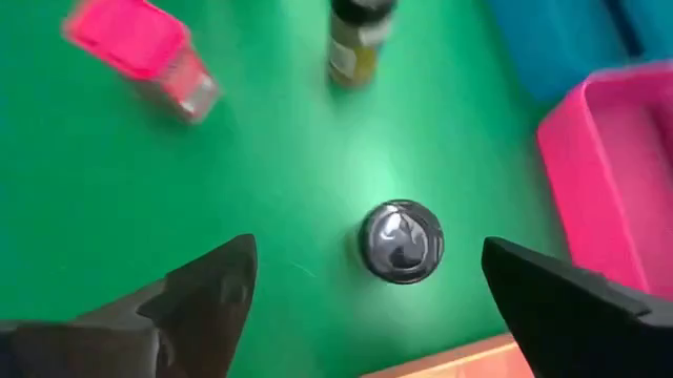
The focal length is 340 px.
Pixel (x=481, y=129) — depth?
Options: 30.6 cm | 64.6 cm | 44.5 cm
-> 30.6 cm
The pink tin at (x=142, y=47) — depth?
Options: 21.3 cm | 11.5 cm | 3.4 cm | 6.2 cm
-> 21.3 cm
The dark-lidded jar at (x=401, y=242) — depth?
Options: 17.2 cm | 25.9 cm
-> 17.2 cm
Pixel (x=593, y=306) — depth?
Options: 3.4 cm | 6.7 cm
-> 6.7 cm
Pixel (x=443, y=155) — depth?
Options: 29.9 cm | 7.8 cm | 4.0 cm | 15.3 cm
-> 29.9 cm
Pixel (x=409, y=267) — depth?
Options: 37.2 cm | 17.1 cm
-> 17.1 cm
